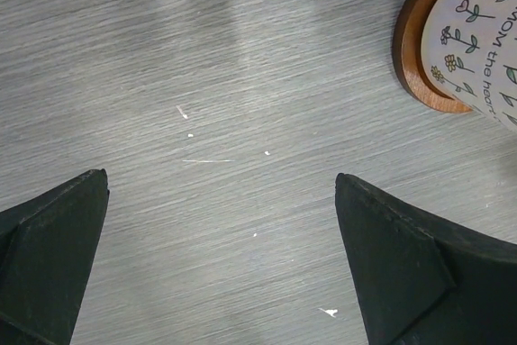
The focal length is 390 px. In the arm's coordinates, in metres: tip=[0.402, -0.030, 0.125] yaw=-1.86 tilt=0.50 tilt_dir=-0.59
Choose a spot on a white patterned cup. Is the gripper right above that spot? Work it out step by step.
White patterned cup: at (514, 45)
Where the gripper would land: (195, 93)
Gap right in the picture ≈ 0.139 m
Gap up in the picture ≈ 0.042 m
Picture right, in the arm's axes = (cos(yaw), sin(yaw)) = (cos(-1.86), sin(-1.86)) = (-0.285, -0.958)
Picture up, in the arm's axes = (-sin(yaw), cos(yaw)) = (0.958, -0.285)
Move = gap right × picture right + gap up × picture up = 0.139 × (-0.285, -0.958) + 0.042 × (0.958, -0.285) = (0.001, -0.145) m
Goal = tip + move = (0.402, -0.030) + (0.001, -0.145) = (0.403, -0.175) m
Distance to move = √(0.001² + (-0.145)²) = 0.145 m
Lined up (within 0.02 m)? 0.145 ≥ 0.02, so no
